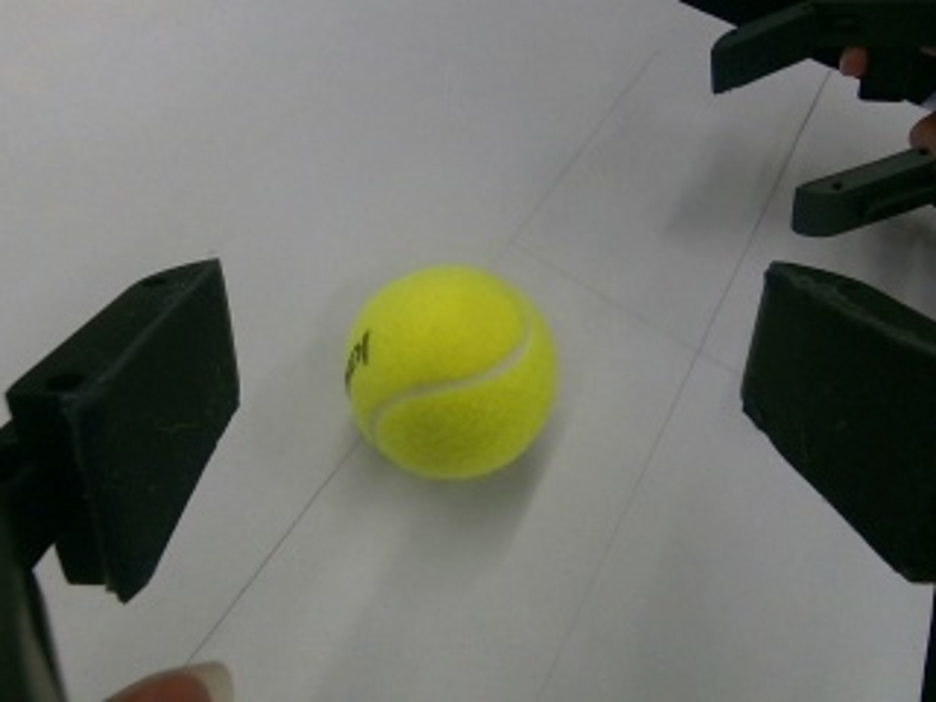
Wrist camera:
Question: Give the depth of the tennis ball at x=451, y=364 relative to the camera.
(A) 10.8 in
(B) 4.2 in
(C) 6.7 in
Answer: C

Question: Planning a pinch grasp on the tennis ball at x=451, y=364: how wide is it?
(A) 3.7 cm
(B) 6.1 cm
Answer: B

